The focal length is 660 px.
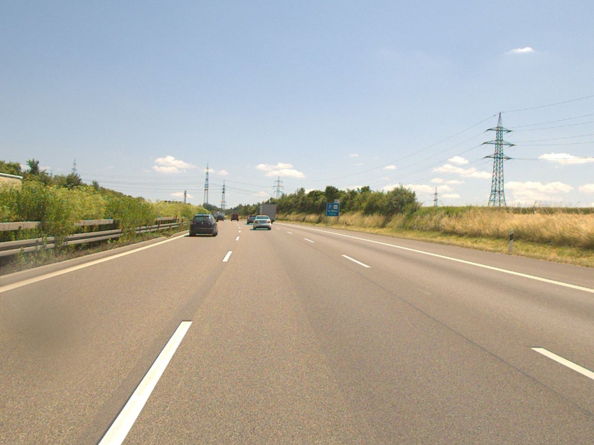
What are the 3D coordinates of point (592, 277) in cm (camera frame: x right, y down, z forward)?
(766, 136, 1725)

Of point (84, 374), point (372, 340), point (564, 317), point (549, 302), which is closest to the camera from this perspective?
point (84, 374)

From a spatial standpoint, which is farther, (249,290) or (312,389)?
(249,290)

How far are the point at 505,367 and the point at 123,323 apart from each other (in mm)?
5039

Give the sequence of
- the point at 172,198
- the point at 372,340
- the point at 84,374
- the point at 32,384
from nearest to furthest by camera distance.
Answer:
the point at 32,384 → the point at 84,374 → the point at 372,340 → the point at 172,198

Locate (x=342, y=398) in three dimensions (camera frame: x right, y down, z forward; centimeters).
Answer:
(38, 140, 551)

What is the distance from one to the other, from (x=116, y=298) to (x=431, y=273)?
9.14 meters

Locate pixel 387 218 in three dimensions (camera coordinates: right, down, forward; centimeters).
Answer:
(990, -46, 7230)

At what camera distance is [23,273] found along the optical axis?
1467 centimetres

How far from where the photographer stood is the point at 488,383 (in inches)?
239

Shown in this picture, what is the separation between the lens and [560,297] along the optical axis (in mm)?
12813

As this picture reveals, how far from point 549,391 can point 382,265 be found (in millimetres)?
14329

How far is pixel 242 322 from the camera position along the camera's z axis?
9229mm

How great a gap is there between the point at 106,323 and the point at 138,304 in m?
1.95

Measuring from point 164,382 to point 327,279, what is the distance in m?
9.73

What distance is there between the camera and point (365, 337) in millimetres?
8240

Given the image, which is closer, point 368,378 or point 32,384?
point 32,384

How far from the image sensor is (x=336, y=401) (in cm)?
547

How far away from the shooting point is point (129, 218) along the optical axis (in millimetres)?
28833

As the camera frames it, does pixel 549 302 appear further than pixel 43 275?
No

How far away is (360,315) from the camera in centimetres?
1004

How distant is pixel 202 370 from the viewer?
6.49m

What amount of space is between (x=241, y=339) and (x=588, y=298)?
7.86 metres
